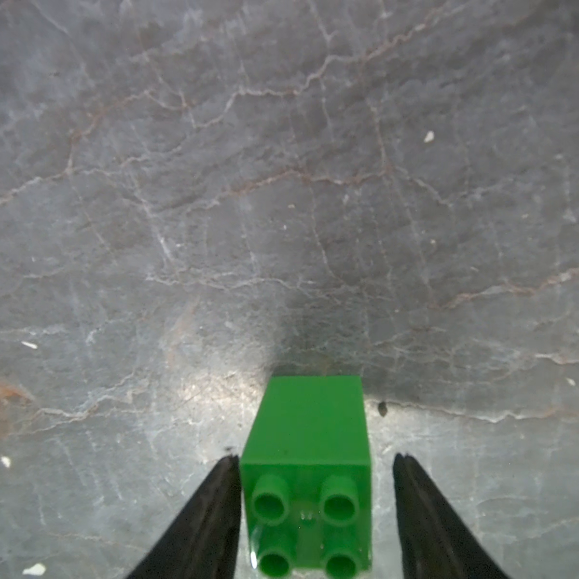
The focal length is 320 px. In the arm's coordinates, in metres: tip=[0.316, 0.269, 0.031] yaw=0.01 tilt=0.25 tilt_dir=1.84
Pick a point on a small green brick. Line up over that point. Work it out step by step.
Small green brick: at (309, 476)
Where the gripper would land: (320, 473)
Error right in the picture ≈ -0.002 m
Error up in the picture ≈ 0.012 m
Picture right, in the arm's axes = (cos(yaw), sin(yaw)) = (cos(0.01), sin(0.01)) = (1.000, 0.010)
Picture up, in the arm's axes = (-sin(yaw), cos(yaw)) = (-0.010, 1.000)
Move = error right · picture right + error up · picture up = -0.002 · (1.000, 0.010) + 0.012 · (-0.010, 1.000) = (-0.002, 0.012) m
Goal = tip + move = (0.316, 0.269) + (-0.002, 0.012) = (0.314, 0.281) m
Distance to move = √((-0.002)² + 0.012²) = 0.012 m
Lined up to begin with (within 0.02 m)? 0.012 < 0.02, so yes
